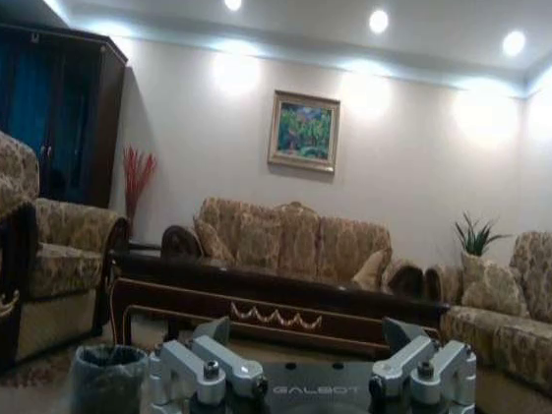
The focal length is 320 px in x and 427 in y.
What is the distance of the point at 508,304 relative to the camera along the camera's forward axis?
6.676 ft

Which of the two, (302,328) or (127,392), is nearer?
(127,392)

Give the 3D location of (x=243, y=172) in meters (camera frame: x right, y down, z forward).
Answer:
(-0.373, -0.298, 3.738)

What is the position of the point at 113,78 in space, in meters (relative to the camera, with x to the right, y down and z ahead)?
(-1.821, -1.084, 3.676)

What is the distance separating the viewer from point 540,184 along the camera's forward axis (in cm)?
320.1

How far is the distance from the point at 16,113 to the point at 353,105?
146.23 inches

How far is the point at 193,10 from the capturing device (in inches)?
146.12

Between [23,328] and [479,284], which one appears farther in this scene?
[479,284]

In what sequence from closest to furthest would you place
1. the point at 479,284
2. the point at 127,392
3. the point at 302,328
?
the point at 127,392 < the point at 302,328 < the point at 479,284

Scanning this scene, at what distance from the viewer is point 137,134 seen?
12.579 ft

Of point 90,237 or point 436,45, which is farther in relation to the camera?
point 436,45

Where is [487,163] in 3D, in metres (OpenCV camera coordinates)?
(2.486, -0.381, 3.601)

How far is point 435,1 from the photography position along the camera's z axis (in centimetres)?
296.3

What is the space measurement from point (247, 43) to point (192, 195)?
151.4cm

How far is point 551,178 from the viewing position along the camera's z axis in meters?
3.06

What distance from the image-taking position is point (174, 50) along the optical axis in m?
3.92

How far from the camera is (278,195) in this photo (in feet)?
12.13

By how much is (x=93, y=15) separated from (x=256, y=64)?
2.02 metres

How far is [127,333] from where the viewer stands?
5.283 ft

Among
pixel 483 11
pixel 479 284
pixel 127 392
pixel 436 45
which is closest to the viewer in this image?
pixel 127 392

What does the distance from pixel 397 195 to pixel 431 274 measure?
1285mm

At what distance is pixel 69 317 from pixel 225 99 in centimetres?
246.4

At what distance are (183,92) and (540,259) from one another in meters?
3.66
